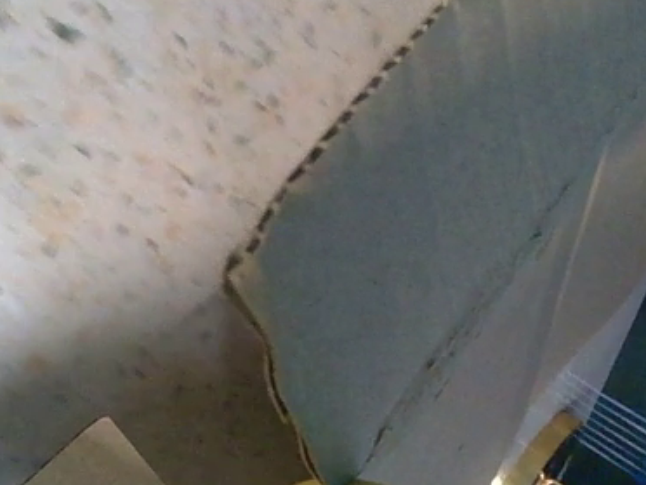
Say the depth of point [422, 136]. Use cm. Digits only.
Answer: 17.9
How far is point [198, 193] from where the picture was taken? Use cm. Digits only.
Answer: 13.3
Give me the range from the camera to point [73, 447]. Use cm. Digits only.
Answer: 14.1
